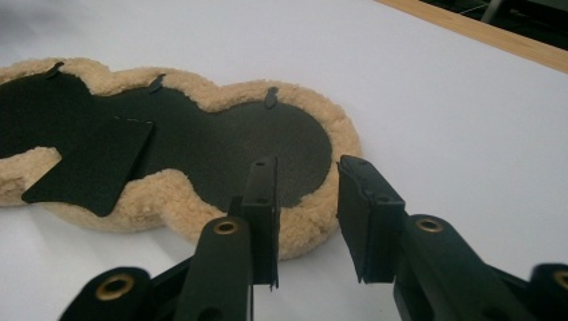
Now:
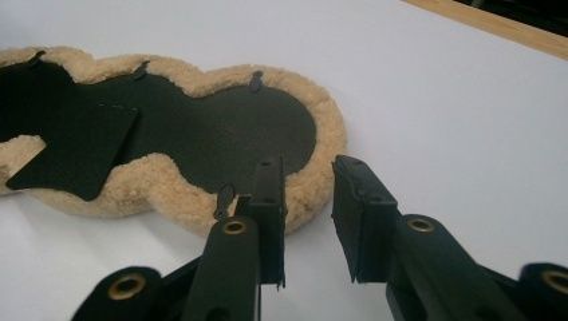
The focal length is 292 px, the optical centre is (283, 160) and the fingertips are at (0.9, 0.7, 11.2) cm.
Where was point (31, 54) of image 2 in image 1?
[50, 65]
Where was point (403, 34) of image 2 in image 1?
[416, 50]
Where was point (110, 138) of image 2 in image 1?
[125, 152]
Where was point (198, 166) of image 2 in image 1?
[213, 184]
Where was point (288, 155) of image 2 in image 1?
[303, 175]
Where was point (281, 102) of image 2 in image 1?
[297, 119]
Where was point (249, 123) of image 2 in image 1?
[264, 140]
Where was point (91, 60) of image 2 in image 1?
[108, 73]
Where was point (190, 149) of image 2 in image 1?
[205, 165]
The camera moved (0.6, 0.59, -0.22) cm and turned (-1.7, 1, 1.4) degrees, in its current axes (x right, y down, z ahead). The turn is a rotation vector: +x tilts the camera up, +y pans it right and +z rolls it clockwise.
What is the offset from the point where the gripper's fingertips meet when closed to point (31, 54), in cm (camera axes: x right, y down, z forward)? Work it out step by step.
Same point in image 1: (50, 65)
Lens distortion: small
With the camera's turn undone = (50, 65) rotated by (1.7, -1, -1.4) degrees = (37, 60)
Shift in x = 37 − 31 = 6 px, too small to triangulate
Depth ≈ 22.6 cm
Right of the camera ≈ -19.7 cm
Down from the camera ≈ -8.3 cm
From the fingertips = (right, down, depth) − fingertips = (-19.7, -8.3, 22.6) − (0.9, 0.7, 11.2) = (-20.6, -9.0, 11.4) cm
Would closing now pinch that exact spot? no
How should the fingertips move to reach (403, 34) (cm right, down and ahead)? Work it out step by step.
Same point in image 1: (416, 50)
Lens distortion: small
With the camera's turn undone = (416, 50) rotated by (1.7, -1, -1.4) degrees = (409, 38)
Shift in x = 409 − 403 = 6 px, too small to triangulate
Depth ≈ 29.7 cm
Right of the camera ≈ 12.3 cm
Down from the camera ≈ -13.0 cm
From the fingertips = (right, down, depth) − fingertips = (12.3, -13.0, 29.7) − (0.9, 0.7, 11.2) = (11.4, -13.7, 18.5) cm
Would closing now pinch that exact spot? no
